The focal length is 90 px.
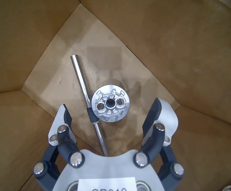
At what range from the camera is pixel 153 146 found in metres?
0.068

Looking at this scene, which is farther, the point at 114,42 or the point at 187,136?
the point at 114,42

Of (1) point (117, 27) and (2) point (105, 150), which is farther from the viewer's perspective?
(2) point (105, 150)

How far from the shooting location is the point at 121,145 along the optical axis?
0.214 metres

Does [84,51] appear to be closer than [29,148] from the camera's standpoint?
No

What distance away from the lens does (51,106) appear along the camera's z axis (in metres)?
0.197

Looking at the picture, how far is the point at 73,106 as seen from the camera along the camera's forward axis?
19.8cm

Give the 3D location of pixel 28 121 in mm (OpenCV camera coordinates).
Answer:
(-153, 49, 152)

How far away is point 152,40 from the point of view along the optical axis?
0.109m

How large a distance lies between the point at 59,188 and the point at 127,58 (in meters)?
0.197

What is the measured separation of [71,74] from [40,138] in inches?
5.10

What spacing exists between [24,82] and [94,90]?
0.516 ft

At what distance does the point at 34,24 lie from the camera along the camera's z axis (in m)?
0.124

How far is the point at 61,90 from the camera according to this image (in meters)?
0.192

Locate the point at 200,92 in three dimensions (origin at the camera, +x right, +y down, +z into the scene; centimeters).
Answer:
(11.9, -0.3, 11.1)

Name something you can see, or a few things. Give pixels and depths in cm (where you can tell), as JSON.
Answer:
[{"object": "disc", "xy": [110, 105]}, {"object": "rod", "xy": [82, 81], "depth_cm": 17.1}]

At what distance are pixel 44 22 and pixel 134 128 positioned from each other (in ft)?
0.883

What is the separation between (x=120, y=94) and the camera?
0.489ft
